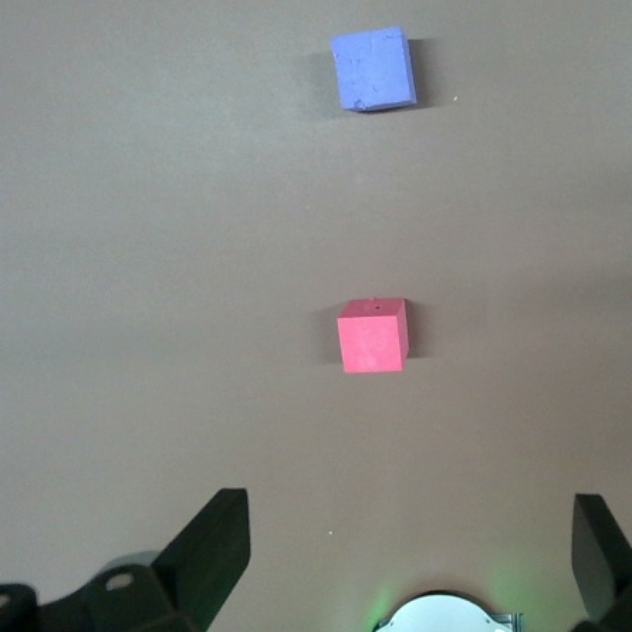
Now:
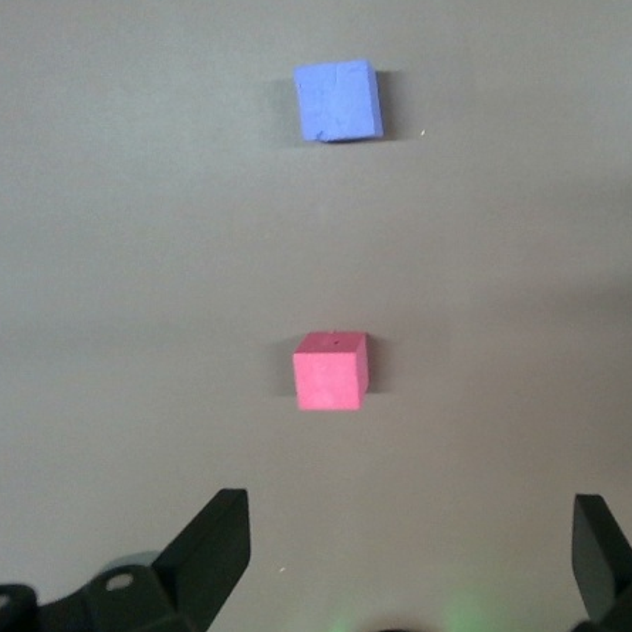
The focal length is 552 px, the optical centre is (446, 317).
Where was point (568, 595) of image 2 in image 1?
hidden
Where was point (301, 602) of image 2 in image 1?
[350, 565]
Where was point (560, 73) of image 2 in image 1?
[589, 31]
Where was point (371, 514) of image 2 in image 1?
[415, 477]
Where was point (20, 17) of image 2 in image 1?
[73, 7]
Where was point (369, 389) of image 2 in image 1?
[410, 354]
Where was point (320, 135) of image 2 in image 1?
[357, 103]
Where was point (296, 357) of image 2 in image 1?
[340, 321]
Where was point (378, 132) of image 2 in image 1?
[412, 99]
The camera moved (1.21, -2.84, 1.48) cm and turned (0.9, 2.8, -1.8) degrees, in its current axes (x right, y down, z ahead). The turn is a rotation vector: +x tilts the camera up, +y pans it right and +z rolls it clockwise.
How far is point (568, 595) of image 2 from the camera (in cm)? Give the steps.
Same point in image 1: hidden, so can't triangulate
Depth by eye ≈ 66.8 cm
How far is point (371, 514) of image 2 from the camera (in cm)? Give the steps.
Same point in image 1: (415, 477)
Lens distortion: small
Without the rotation = (415, 477) rotated by (-0.9, -2.8, 1.8) degrees = (382, 486)
Shift in y = 486 - 514 = -28 px
Pixels from centre = 486 - 317 = 169 px
Depth = (focal length · move down - pixels from centre · move ahead) / shift = (552 · (-2.84) - 169 · 1.48) / (-28) = (-1567.68 - 250.12) / (-28) = -1817.8 / (-28) = 64.9 cm
